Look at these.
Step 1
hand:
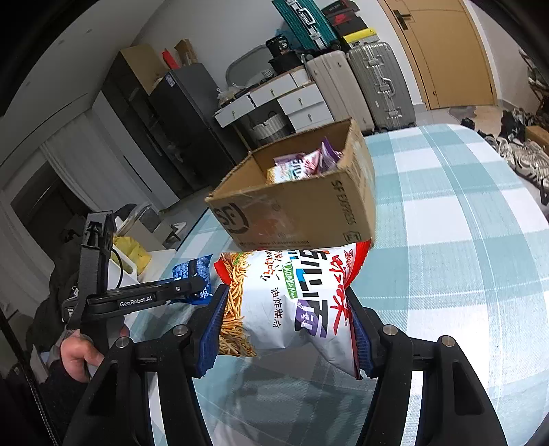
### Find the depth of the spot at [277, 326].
About 84mm

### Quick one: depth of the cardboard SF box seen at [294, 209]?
About 211mm

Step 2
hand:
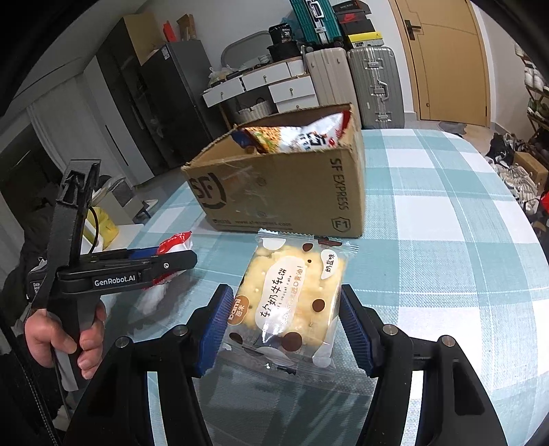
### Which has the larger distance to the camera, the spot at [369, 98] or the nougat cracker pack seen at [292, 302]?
The spot at [369, 98]

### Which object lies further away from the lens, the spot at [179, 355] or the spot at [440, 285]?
The spot at [440, 285]

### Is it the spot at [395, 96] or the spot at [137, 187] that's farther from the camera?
The spot at [137, 187]

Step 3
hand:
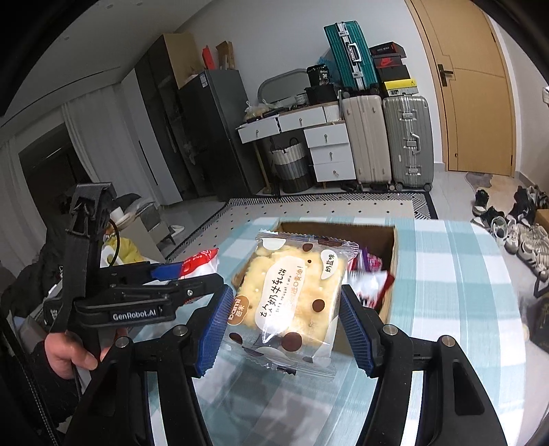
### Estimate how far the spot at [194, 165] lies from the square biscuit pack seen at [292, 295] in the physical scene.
About 2614mm

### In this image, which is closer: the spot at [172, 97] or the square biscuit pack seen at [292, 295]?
The square biscuit pack seen at [292, 295]

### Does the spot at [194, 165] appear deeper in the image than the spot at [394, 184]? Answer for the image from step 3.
Yes

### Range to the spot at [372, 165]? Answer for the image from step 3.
About 1484mm

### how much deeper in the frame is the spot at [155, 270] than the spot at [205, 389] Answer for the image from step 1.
About 552mm

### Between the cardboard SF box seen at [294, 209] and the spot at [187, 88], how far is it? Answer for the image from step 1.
About 2099mm

